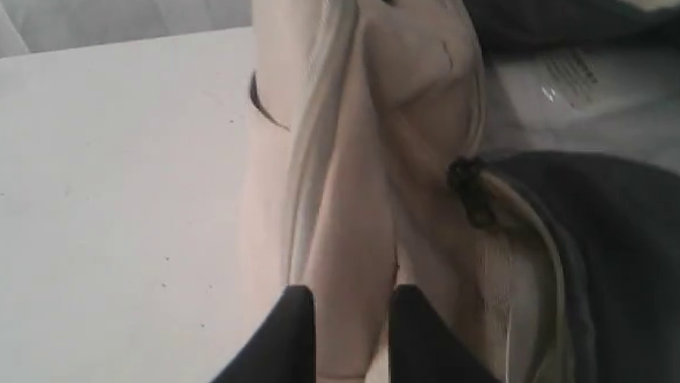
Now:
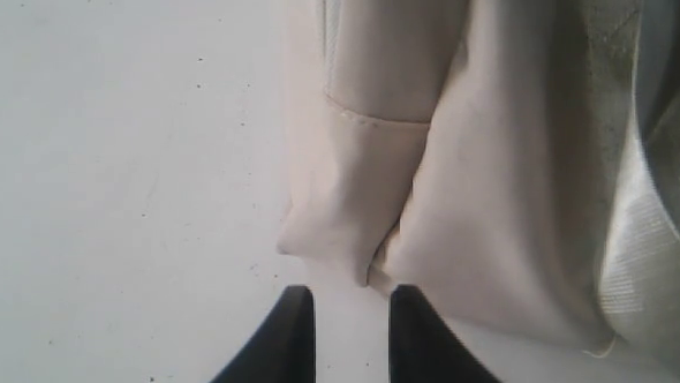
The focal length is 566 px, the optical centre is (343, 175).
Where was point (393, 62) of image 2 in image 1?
[336, 337]
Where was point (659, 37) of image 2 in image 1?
[528, 318]
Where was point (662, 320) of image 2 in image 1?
out of view
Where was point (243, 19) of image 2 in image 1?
[209, 217]
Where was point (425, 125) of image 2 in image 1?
[360, 380]
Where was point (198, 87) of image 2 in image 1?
[164, 283]
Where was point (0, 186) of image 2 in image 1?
out of view
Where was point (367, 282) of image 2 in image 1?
out of view
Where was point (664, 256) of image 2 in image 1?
out of view
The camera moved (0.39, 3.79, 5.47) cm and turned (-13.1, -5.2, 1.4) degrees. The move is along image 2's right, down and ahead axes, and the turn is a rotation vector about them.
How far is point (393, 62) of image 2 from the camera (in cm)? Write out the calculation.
Match in image 1: (336, 337)
Lens distortion: small
With the camera's turn undone = (336, 337) rotated by (13.1, 5.2, -1.4) degrees = (389, 203)
Shift in y = 203 - 62 = 141 px
Pixels from centre = 203 - 175 = 28 px
Depth = (focal length × move down - pixels from centre × move ahead) / shift = (566 × 3.79 - 28 × 5.47) / 141 = (2145.14 - 153.16) / 141 = 1991.98 / 141 = 14.1 cm
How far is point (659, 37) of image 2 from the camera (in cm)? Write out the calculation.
Match in image 1: (528, 318)
Lens distortion: small
With the camera's turn undone = (528, 318) rotated by (13.1, 5.2, -1.4) degrees = (582, 183)
Shift in y = 183 - 37 = 146 px
Pixels from centre = 183 - 175 = 8 px
Depth = (focal length × move down - pixels from centre × move ahead) / shift = (566 × 3.79 - 8 × 5.47) / 146 = (2145.14 - 43.76) / 146 = 2101.38 / 146 = 14.4 cm
